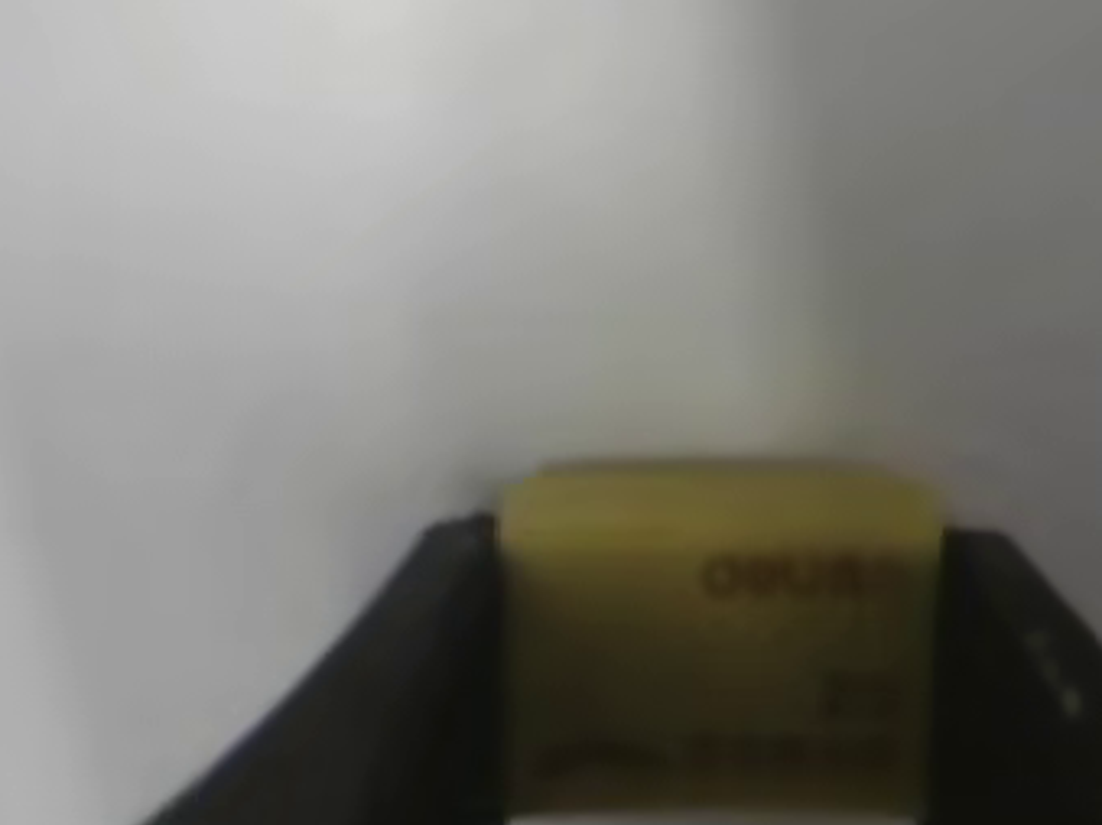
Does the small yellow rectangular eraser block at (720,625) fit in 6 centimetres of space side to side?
Yes.

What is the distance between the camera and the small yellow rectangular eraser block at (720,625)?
Roughly 109 millimetres.

